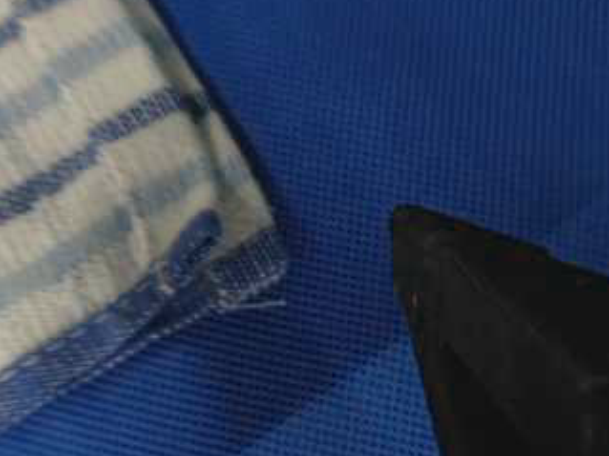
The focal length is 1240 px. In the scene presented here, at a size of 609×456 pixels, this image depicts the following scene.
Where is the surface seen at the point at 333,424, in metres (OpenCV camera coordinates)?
(0.004, 0.031, 0.195)

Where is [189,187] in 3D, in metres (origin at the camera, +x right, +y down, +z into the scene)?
(-0.018, -0.006, 0.199)

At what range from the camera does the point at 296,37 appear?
8.20 inches

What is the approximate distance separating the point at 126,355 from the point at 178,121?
1.53 inches

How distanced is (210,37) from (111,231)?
0.038m

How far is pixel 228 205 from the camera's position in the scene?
200 mm

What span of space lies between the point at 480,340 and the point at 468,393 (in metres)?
0.017

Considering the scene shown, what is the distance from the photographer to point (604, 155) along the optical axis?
203 mm

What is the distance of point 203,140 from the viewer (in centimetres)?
20.4

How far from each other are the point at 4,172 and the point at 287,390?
2.29 inches

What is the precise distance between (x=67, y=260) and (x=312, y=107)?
0.155ft

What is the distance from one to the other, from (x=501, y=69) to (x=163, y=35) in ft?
0.185

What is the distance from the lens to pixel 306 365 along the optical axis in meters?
0.196

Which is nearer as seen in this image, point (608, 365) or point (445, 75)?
point (608, 365)

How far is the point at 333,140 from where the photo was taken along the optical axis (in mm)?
205

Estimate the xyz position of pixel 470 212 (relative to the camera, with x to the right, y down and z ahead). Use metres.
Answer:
(0.026, -0.002, 0.201)

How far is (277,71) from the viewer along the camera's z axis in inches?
8.15

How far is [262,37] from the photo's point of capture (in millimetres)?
209

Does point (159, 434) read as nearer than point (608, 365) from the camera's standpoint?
No

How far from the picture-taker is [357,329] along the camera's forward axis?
19.7 centimetres
